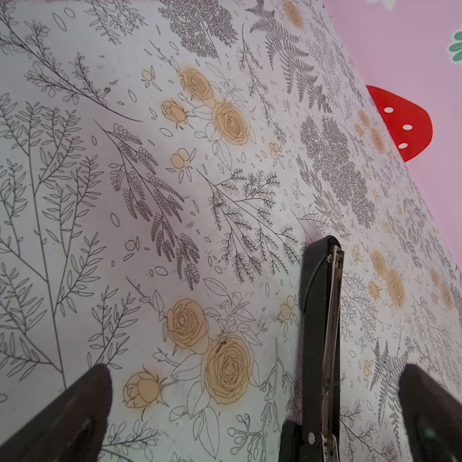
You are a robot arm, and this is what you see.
Required end-effector translation to the stapler at (309, 441)? Report lengths in cm. right 3.6 / down 12.6 / forward 4.8
